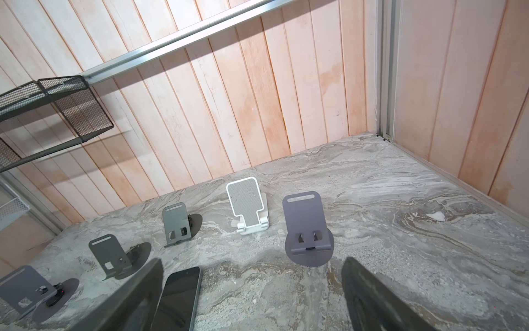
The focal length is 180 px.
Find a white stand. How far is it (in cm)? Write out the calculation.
Location: (245, 200)
Opposite edges: (242, 178), (256, 232)
Span in pixels = sqrt((256 - 242)^2 + (232 - 178)^2) = 56 px
Actual span ≈ 10.9 cm
Distance = focal length * actual span / span in pixels = 180 * 10.9 / 56 = 35.0 cm
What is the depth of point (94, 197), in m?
0.67
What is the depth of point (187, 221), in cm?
42.4
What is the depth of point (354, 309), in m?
0.08
